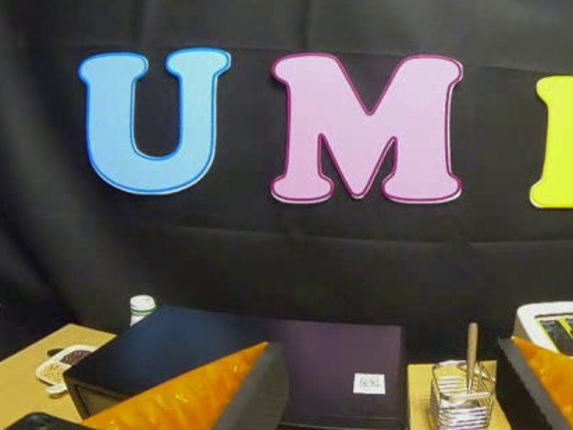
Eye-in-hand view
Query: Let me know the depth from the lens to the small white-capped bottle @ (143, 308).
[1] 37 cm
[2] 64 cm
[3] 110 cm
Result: 2
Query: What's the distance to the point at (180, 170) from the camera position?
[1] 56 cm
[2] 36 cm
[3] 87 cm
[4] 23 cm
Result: 3
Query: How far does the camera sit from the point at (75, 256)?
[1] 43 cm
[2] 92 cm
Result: 2
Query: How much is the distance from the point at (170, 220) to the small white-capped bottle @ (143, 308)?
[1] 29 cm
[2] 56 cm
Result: 1
